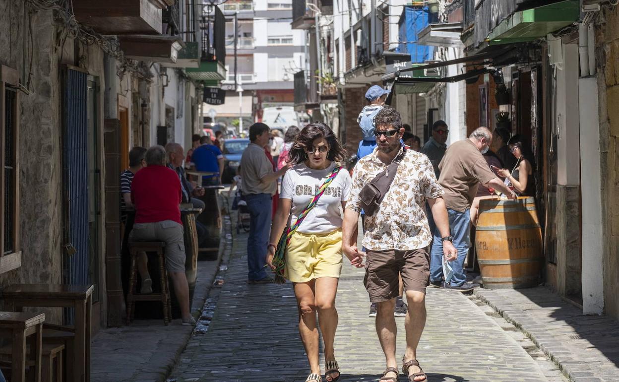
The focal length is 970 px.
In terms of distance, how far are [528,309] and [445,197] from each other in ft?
5.72

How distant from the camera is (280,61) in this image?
75.4m

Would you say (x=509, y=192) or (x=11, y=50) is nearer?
(x=11, y=50)

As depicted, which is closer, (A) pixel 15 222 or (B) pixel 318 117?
(A) pixel 15 222

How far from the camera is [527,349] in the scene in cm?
793

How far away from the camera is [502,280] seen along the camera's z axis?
10.6 m

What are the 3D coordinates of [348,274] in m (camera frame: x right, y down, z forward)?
(0.50, 1.06, 12.43)

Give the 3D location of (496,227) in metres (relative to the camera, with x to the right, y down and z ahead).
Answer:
(2.00, 0.39, 10.40)

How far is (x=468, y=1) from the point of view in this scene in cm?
1429

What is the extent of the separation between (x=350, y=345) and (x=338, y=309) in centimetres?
179

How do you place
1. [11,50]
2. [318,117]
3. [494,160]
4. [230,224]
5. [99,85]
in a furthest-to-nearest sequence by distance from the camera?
1. [318,117]
2. [230,224]
3. [494,160]
4. [99,85]
5. [11,50]

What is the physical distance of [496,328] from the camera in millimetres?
8750

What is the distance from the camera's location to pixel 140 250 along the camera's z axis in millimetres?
9000

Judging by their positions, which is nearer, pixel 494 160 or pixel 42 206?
pixel 42 206

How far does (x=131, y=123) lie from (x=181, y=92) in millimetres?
11683

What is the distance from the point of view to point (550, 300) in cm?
993

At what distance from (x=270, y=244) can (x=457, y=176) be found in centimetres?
427

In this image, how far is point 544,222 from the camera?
11.3m

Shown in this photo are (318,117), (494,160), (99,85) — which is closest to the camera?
(99,85)

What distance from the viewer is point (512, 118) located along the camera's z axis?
13391mm

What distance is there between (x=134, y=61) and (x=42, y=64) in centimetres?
729

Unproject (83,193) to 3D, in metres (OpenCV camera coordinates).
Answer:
(-1.93, 0.02, 8.32)

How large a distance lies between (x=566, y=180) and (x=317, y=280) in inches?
167
